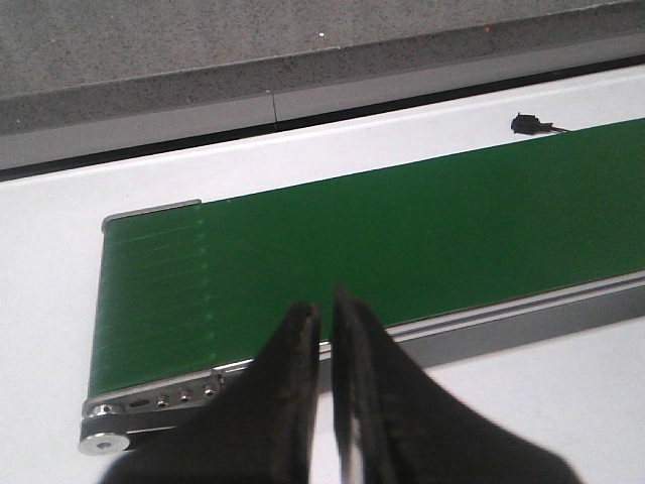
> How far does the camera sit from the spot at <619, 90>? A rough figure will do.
61 cm
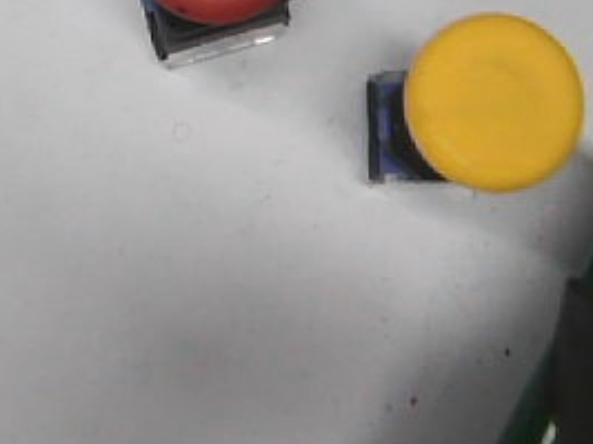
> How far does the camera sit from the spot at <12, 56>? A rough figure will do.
30 cm
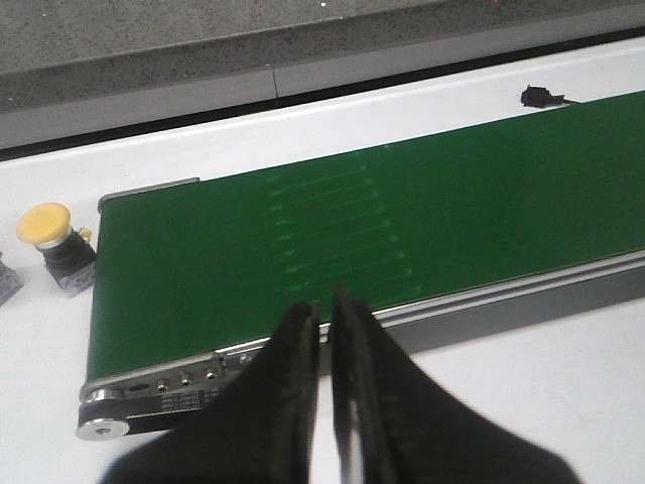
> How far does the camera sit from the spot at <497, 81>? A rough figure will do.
57 cm
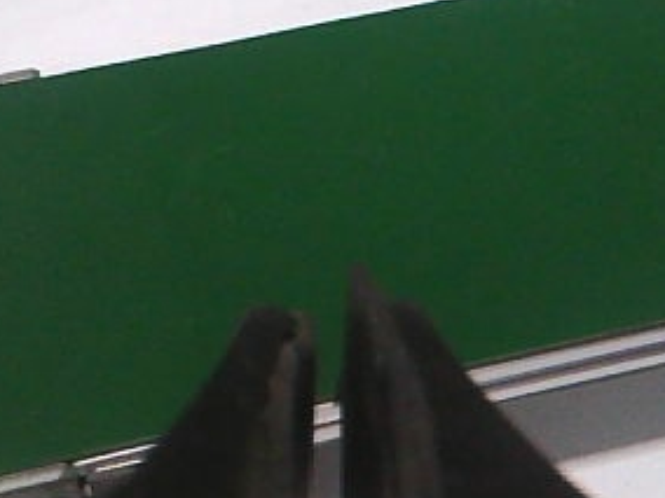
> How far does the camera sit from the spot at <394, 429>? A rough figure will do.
9 cm
